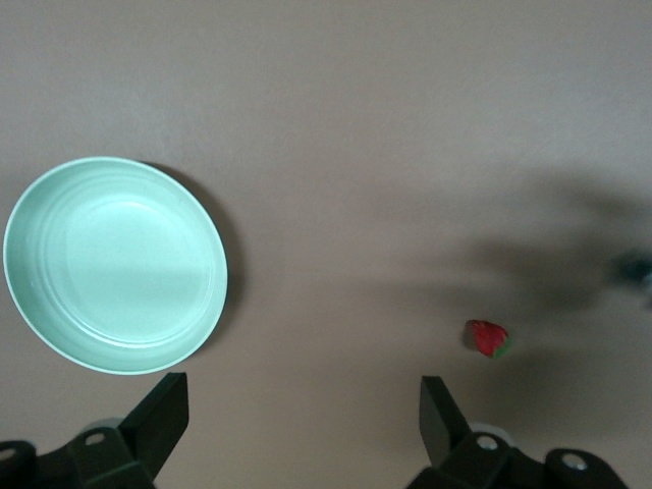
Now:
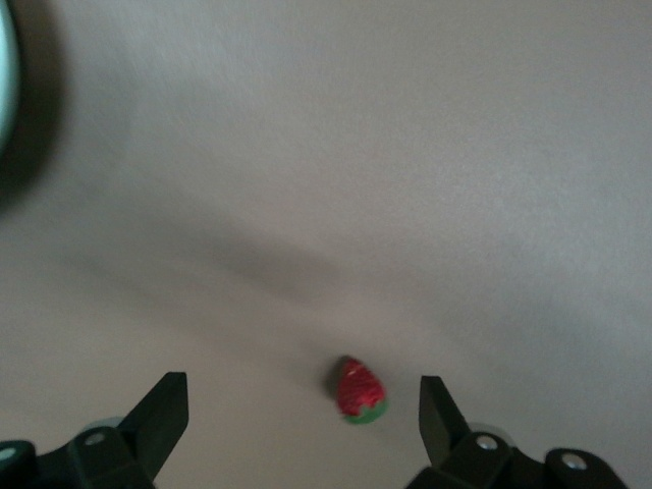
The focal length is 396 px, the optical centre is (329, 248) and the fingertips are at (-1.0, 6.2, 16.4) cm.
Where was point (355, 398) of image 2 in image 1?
[489, 342]
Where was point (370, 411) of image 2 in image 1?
[501, 346]
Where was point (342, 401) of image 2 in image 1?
[481, 349]
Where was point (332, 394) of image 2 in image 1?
[472, 347]
